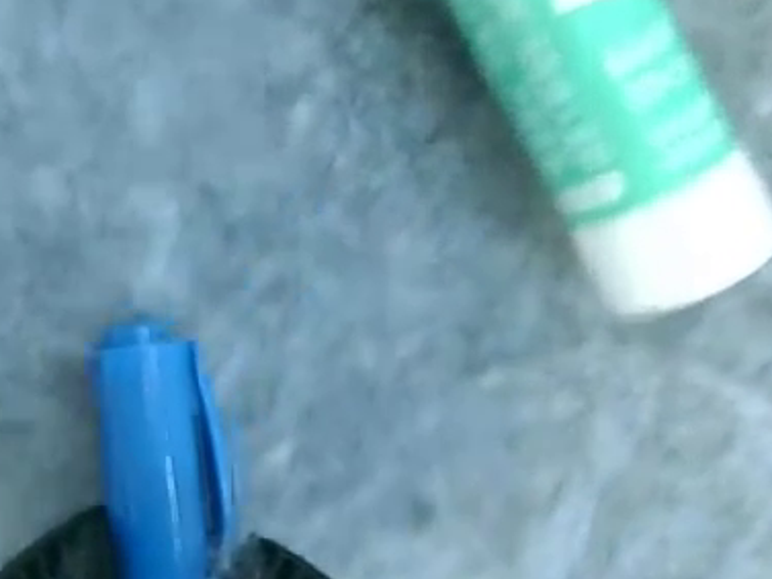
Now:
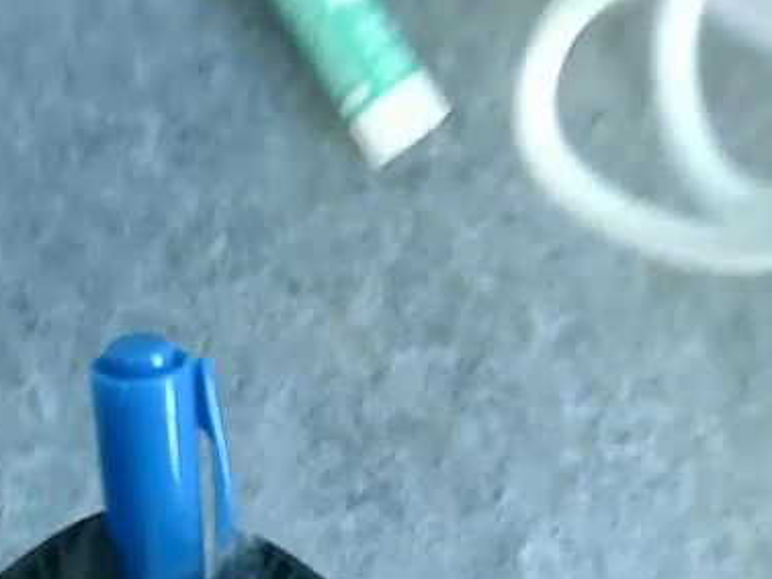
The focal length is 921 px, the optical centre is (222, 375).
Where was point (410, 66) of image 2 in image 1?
[727, 136]
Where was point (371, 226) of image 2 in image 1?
[581, 411]
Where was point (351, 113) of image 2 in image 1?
[581, 214]
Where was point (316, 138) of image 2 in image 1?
[493, 242]
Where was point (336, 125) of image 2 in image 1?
[540, 217]
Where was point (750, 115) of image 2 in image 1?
out of view
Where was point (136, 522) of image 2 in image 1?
moved
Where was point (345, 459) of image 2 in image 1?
out of view
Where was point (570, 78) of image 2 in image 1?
out of view
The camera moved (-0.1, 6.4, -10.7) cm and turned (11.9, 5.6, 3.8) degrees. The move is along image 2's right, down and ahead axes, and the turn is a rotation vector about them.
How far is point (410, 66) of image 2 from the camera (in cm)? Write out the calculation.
Same point in image 1: (727, 136)
Lens distortion: small
Without the rotation = (727, 136) rotated by (-11.9, -5.6, -3.8) degrees = (592, 311)
Parallax in y = 311 − 66 = 245 px
Pixels from centre = 311 − 375 = -64 px
Depth = (focal length × move down − pixels from centre × move ahead) ÷ parallax = (921 × 6.4 − (-64) × (-10.7)) ÷ 245 = (5894.4 − 684.8) ÷ 245 = 5209.6 ÷ 245 = 21.3 cm
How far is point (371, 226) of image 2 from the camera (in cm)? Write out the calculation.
Same point in image 1: (581, 411)
Lens distortion: small
Without the rotation = (581, 411) rotated by (-11.9, -5.6, -3.8) degrees = (497, 581)
Parallax in y = 581 − 226 = 355 px
Pixels from centre = 581 − 375 = 206 px
Depth = (focal length × move down − pixels from centre × move ahead) ÷ parallax = (921 × 6.4 − 206 × (-10.7)) ÷ 355 = (5894.4 − (-2204.2)) ÷ 355 = 8098.6 ÷ 355 = 22.8 cm
